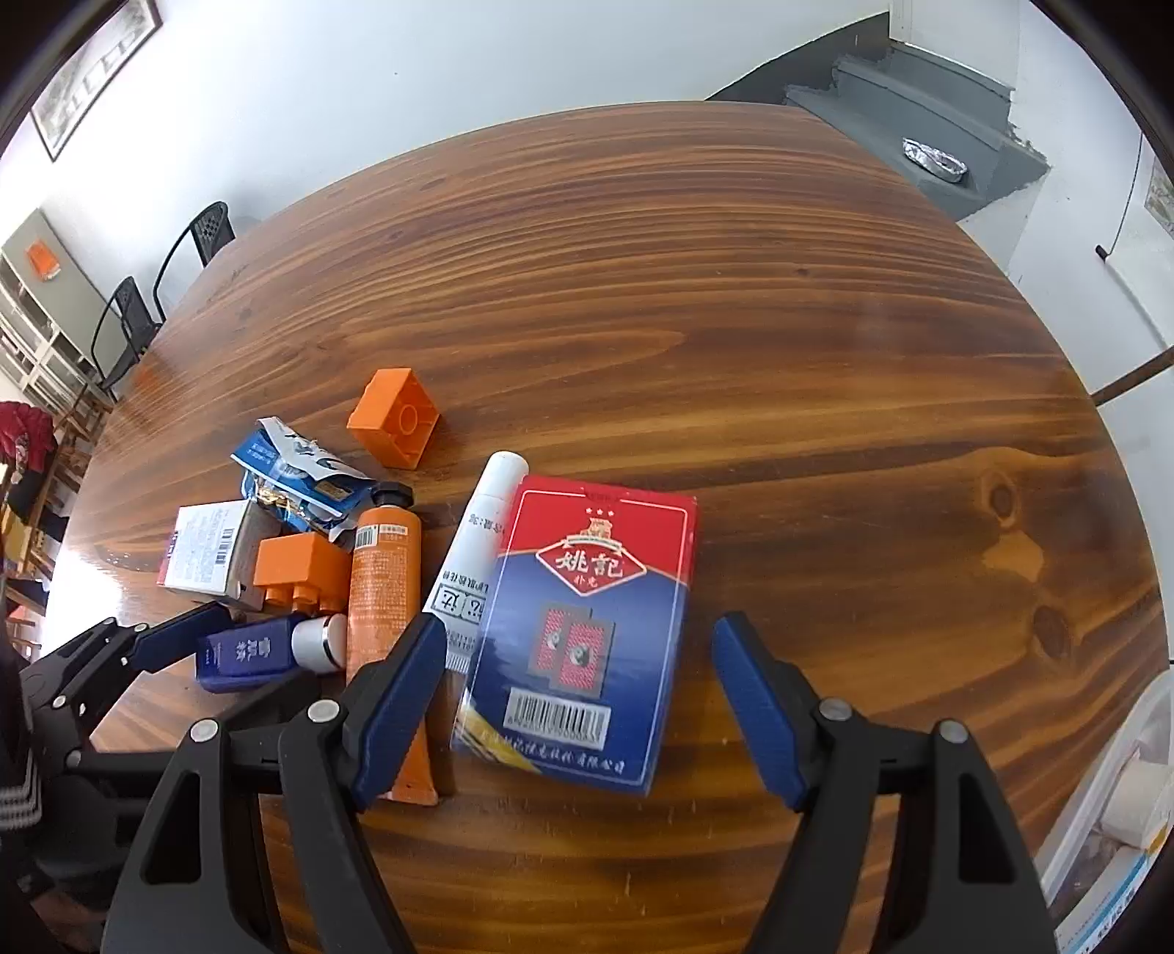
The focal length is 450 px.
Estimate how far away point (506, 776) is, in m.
0.123
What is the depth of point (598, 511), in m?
0.137
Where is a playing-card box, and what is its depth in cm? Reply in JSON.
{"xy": [569, 687], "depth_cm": 11.6}
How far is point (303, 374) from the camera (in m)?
0.237
